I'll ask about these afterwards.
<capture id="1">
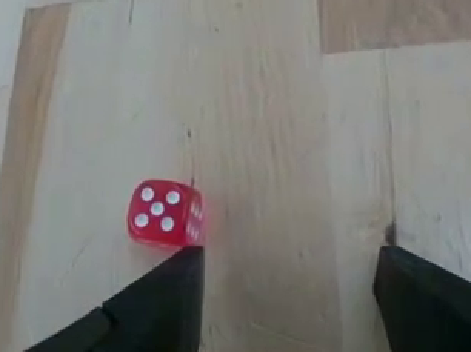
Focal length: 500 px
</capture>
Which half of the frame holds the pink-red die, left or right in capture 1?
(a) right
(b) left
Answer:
(b)
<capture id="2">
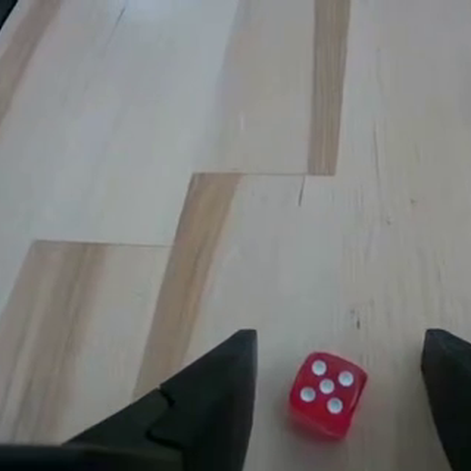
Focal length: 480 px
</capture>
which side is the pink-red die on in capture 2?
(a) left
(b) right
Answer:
(b)
